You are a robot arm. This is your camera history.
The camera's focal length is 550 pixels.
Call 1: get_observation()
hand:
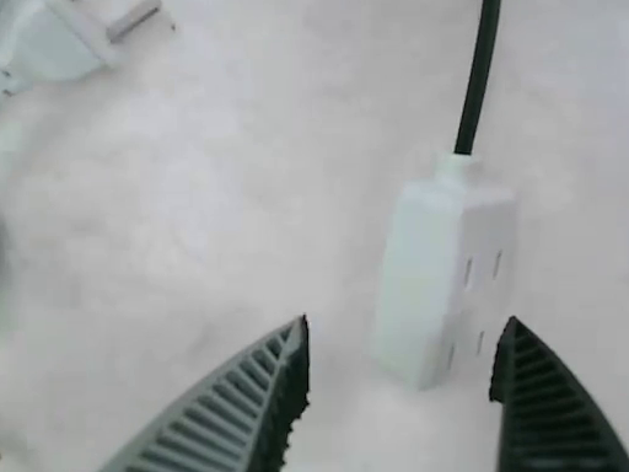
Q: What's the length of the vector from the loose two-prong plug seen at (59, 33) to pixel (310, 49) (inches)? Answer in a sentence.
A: I get 2.3 inches.
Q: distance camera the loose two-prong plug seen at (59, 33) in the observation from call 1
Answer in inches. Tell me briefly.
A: Approximately 5.2 inches.
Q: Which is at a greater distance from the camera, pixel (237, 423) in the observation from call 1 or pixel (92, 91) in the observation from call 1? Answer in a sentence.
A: My answer is pixel (92, 91) in the observation from call 1.
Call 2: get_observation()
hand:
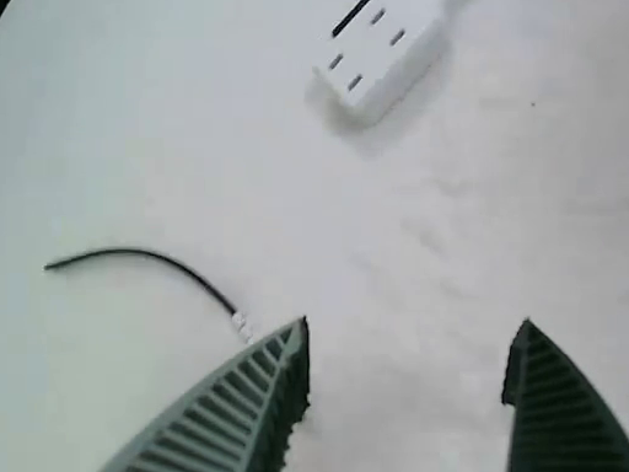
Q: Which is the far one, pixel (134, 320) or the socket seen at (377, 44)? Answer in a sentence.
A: Pixel (134, 320) sits farther back.
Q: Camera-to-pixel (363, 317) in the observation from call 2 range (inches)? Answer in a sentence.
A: The depth is 8.8 inches.
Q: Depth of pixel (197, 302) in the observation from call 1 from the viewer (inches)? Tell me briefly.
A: Roughly 6.7 inches from the viewpoint.
